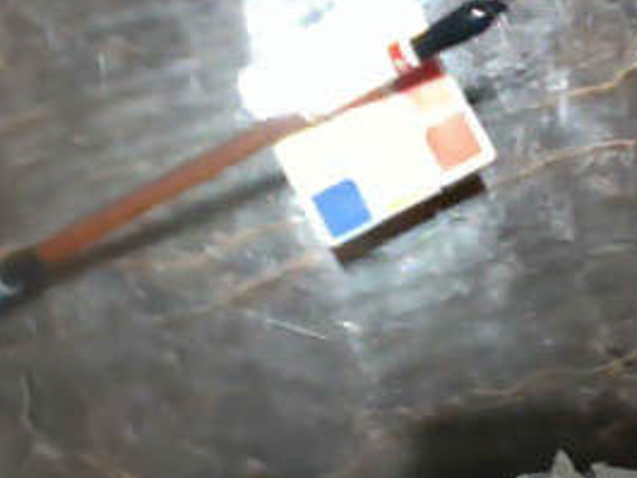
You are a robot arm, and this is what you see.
The depth of the spot at pixel (3, 111) is 37.2 centimetres.
Relative to the camera, the spot at pixel (147, 236) sits at a depth of 36.9 centimetres.
Looking through the camera, the spot at pixel (169, 82) is about 36.9 centimetres away.
Looking through the camera, the spot at pixel (1, 378) is about 37.1 centimetres away.
Taking depth into account, the spot at pixel (167, 306) and the spot at pixel (147, 236) are 2.4 centimetres apart.
